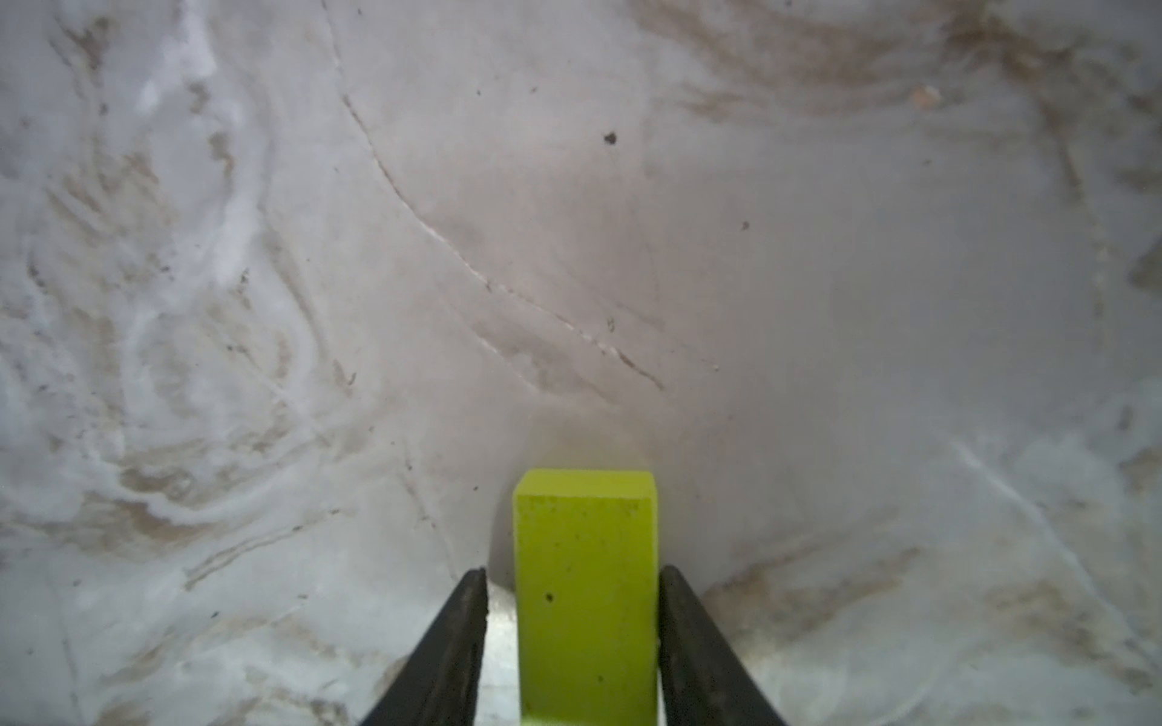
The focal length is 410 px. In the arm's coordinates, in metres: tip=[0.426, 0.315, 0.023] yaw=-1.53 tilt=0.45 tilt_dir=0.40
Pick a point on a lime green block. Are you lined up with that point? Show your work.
Lime green block: at (583, 515)
Going straight down, the gripper lands at: (575, 591)
Error right in the picture ≈ 0.004 m
Error up in the picture ≈ 0.023 m
Picture right, in the arm's axes = (cos(yaw), sin(yaw)) = (cos(-1.53), sin(-1.53)) = (0.041, -0.999)
Picture up, in the arm's axes = (-sin(yaw), cos(yaw)) = (0.999, 0.041)
Move = error right * picture right + error up * picture up = 0.004 * (0.041, -0.999) + 0.023 * (0.999, 0.041) = (0.023, -0.003) m
Goal = tip + move = (0.426, 0.315) + (0.023, -0.003) = (0.449, 0.312) m
Length of the move = sqrt(0.023^2 + (-0.003)^2) = 0.023 m
Lined up (within 0.02 m)? 0.023 >= 0.02, so no
